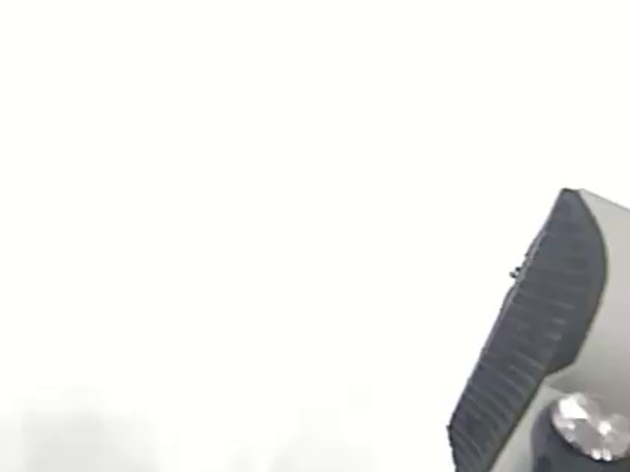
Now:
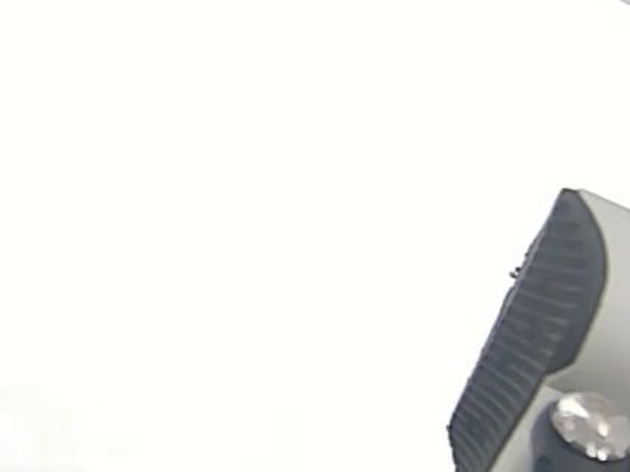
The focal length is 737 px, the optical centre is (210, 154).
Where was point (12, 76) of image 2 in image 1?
out of view
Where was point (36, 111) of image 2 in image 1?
out of view
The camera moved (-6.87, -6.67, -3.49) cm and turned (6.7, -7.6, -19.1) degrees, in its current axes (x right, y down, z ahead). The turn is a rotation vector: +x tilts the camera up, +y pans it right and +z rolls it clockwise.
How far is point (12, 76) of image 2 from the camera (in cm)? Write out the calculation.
Match in image 1: out of view, so can't triangulate
Estimated depth ≈ 31.3 cm
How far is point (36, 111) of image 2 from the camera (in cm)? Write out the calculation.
Match in image 1: out of view, so can't triangulate
Estimated depth ≈ 30.5 cm
